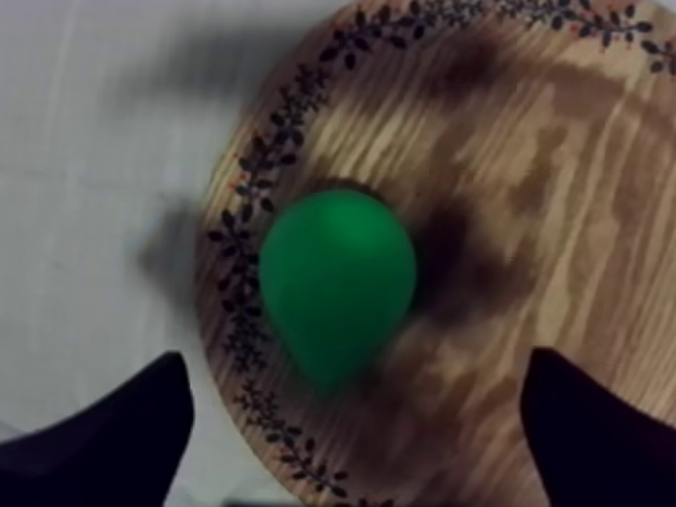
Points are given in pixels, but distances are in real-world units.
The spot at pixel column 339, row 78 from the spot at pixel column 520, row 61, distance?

80 mm

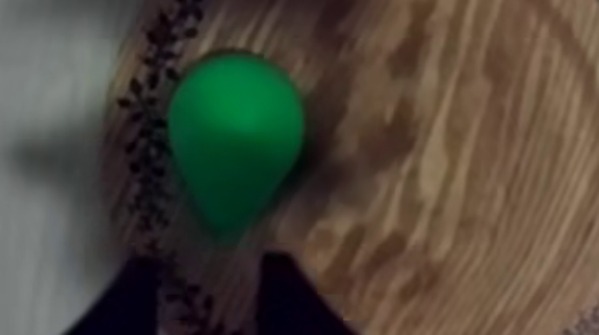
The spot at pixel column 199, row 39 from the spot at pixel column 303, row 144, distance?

73 mm

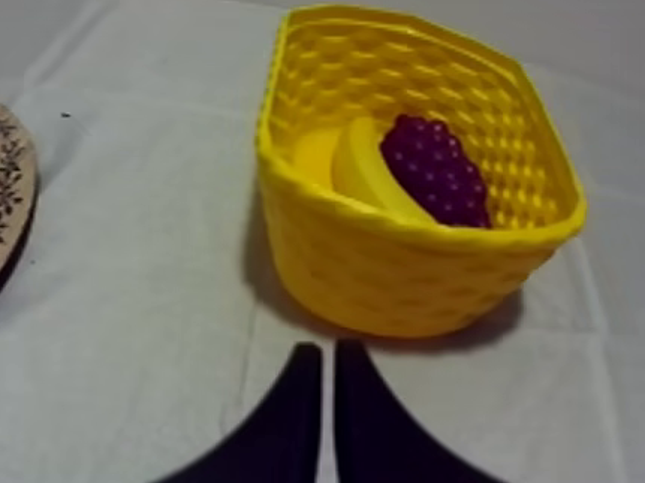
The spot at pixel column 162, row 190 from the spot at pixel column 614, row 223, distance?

358 mm

